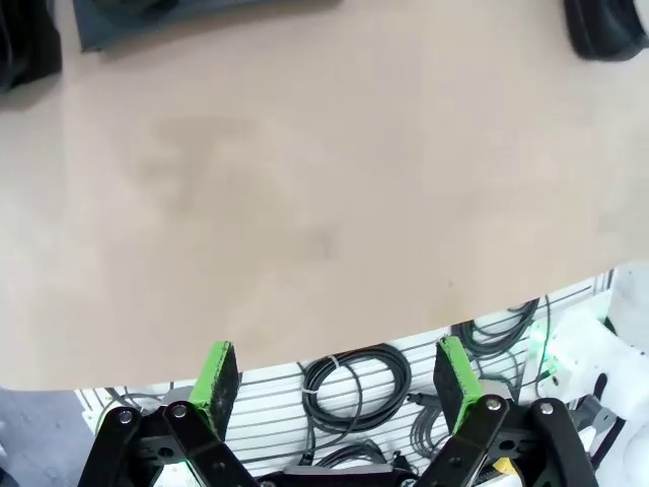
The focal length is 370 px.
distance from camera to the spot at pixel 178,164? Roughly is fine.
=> It's roughly 30 cm from the lens.
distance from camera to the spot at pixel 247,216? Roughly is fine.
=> It's roughly 32 cm from the lens.
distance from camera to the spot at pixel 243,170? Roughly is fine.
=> It's roughly 31 cm from the lens.
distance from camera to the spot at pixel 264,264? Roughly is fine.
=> It's roughly 33 cm from the lens.
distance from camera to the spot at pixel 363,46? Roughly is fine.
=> It's roughly 29 cm from the lens.
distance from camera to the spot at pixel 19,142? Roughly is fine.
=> It's roughly 26 cm from the lens.
